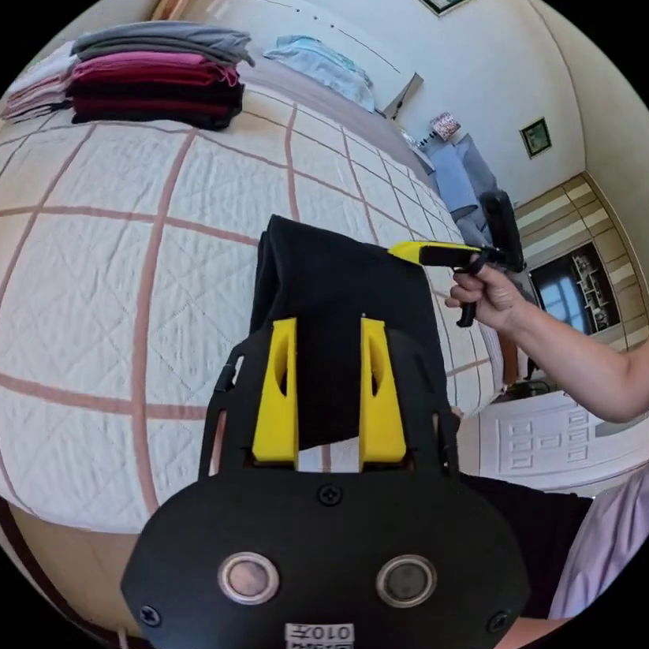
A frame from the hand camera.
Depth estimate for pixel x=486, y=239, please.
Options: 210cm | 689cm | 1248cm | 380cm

210cm

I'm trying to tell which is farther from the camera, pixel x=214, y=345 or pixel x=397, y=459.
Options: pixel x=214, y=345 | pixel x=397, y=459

pixel x=214, y=345

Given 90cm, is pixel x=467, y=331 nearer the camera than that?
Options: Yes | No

Yes

